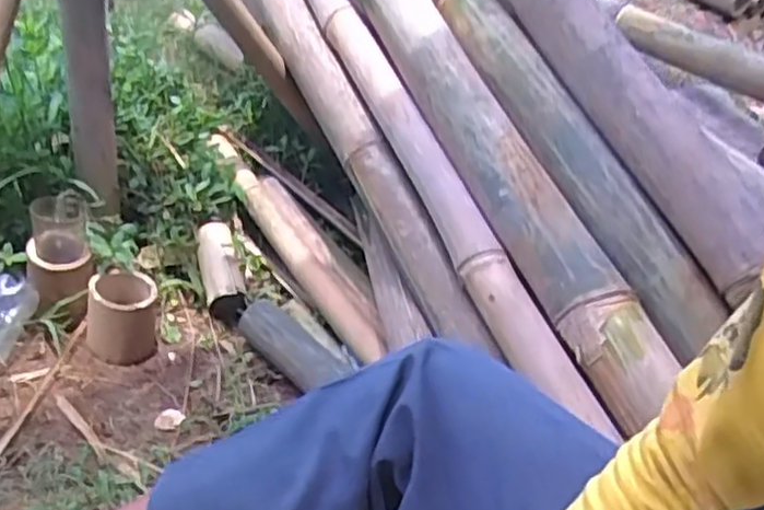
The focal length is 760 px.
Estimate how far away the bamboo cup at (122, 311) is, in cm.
98.7
